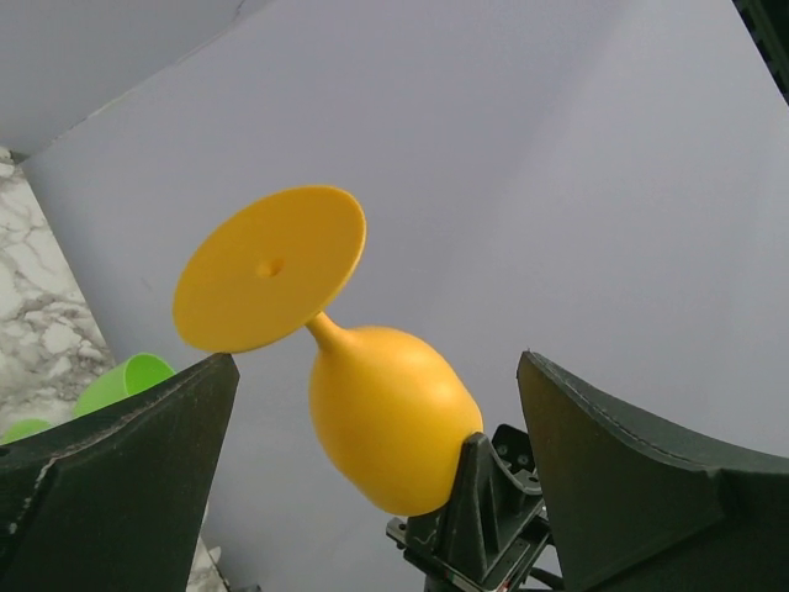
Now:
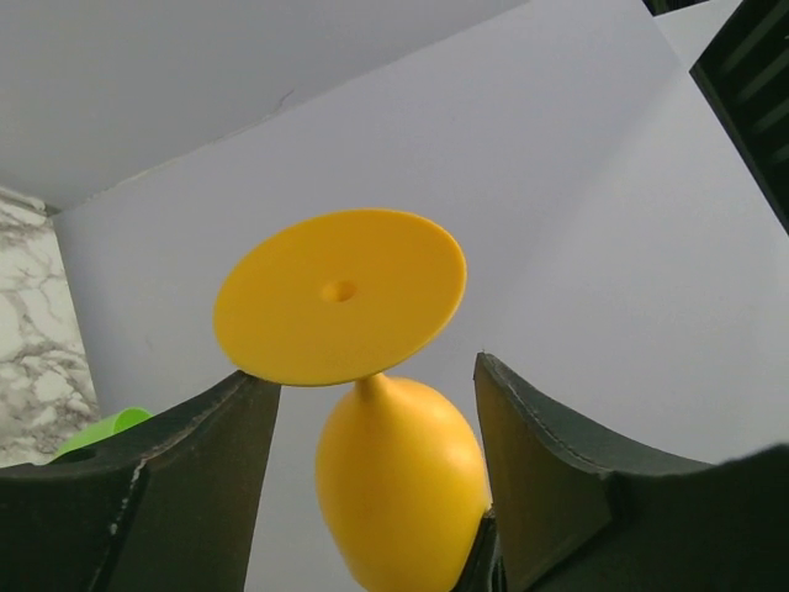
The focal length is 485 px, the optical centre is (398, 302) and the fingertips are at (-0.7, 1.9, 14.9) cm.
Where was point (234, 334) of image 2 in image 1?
[187, 318]
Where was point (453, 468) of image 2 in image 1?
[426, 401]
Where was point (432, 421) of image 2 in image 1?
[401, 362]
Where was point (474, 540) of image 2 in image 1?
[458, 462]
